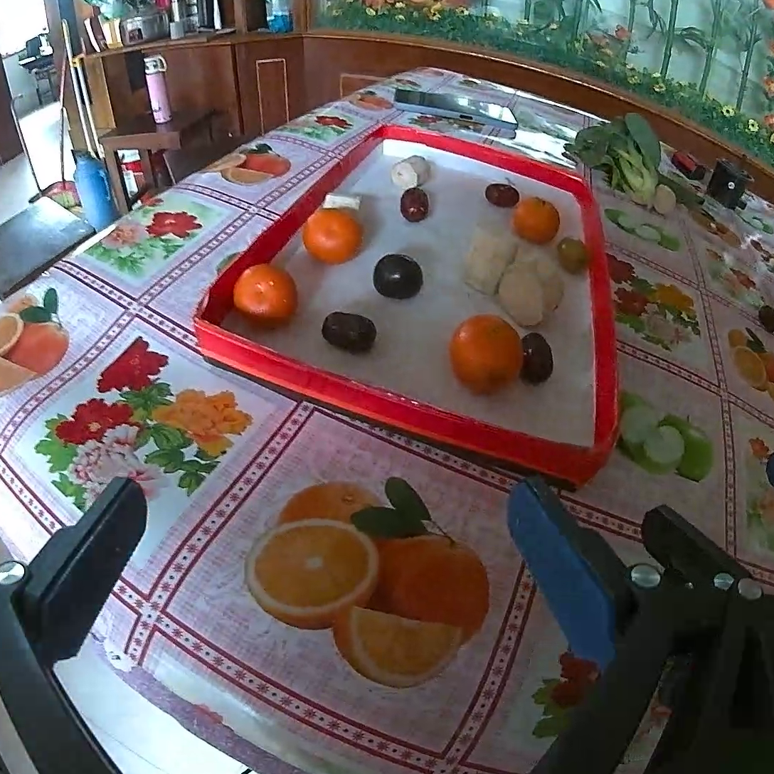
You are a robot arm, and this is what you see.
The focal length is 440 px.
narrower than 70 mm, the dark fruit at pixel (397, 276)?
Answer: yes
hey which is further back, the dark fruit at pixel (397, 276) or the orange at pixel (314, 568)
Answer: dark fruit
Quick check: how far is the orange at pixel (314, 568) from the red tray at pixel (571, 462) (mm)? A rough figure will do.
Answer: 110
